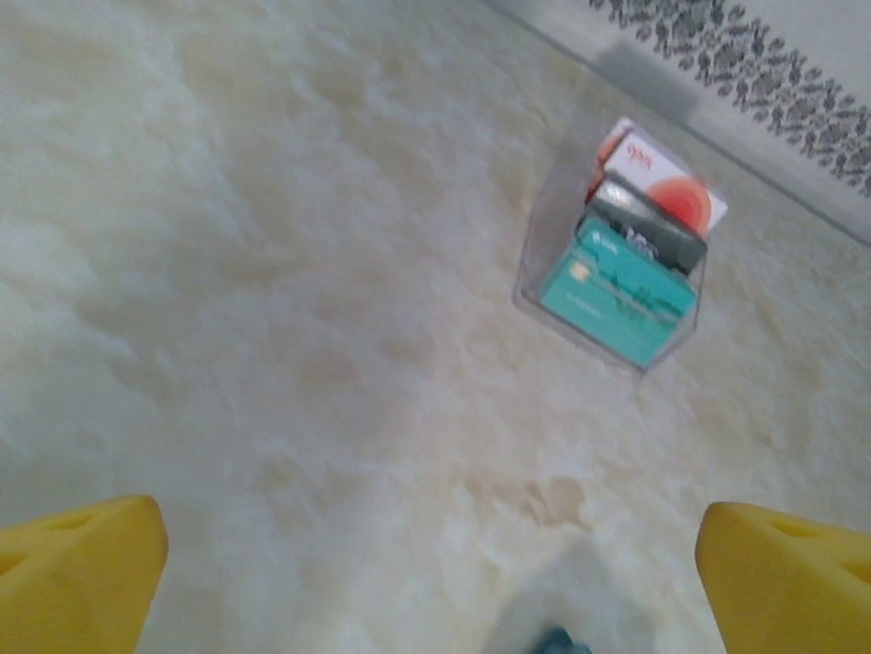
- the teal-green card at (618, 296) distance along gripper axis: 24 cm
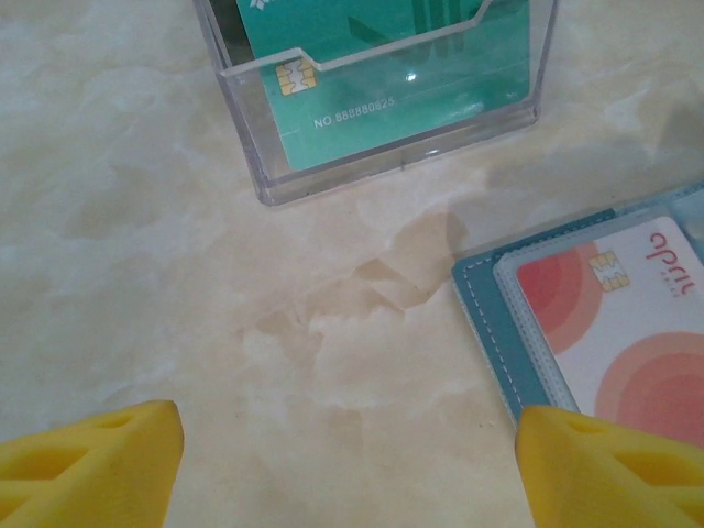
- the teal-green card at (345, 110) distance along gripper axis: 8 cm
